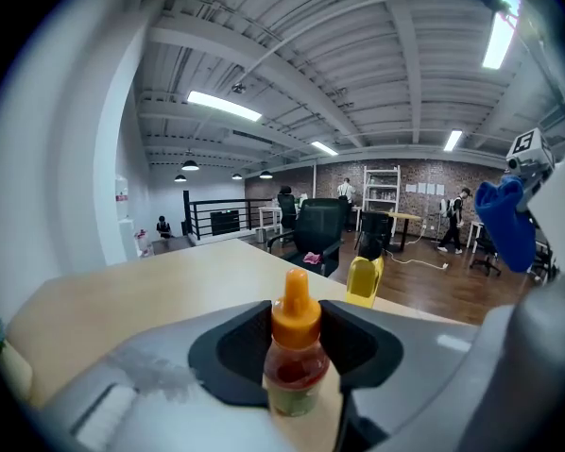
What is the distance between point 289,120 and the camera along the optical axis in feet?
9.87

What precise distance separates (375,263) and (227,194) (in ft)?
21.71

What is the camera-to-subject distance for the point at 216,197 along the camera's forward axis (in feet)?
19.25

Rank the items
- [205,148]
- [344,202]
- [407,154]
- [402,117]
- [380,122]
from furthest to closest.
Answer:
[205,148] > [407,154] > [380,122] > [402,117] > [344,202]

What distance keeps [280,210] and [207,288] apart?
2774 millimetres

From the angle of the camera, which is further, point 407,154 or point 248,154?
point 248,154

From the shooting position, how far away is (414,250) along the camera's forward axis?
7.660 feet

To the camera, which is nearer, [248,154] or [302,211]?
[302,211]

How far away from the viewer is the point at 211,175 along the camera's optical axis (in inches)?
222.97

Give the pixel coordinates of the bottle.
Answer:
[293,365]

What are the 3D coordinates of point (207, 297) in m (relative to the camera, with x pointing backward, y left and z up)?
(-0.297, 0.179, -0.169)

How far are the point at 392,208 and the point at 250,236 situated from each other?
408.3 cm

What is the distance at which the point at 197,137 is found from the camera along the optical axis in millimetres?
3604

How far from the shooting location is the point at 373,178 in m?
3.73

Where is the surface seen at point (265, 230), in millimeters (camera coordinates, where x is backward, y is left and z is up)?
(-3193, 393, -107)

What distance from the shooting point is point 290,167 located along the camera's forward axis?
557.8 cm

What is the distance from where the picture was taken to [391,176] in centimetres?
339.2

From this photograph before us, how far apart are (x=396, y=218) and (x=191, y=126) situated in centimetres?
626.7
